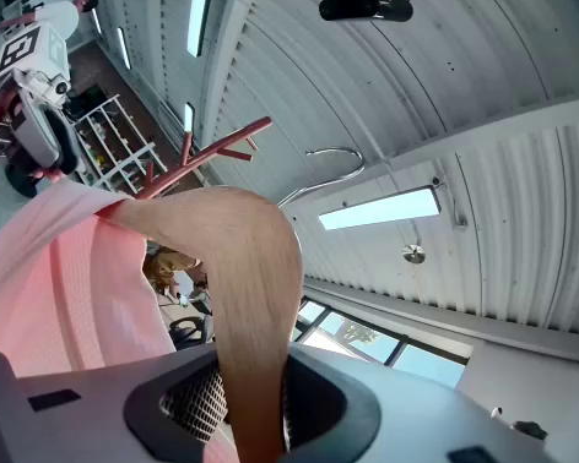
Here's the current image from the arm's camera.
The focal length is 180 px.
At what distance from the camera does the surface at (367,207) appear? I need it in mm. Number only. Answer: 1628
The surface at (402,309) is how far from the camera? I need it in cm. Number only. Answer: 265.6
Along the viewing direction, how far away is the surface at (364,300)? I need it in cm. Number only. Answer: 331.2
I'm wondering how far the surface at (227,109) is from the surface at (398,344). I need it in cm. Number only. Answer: 478.1
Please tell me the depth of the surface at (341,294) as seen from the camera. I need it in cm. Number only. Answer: 383.8
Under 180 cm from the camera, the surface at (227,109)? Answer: no
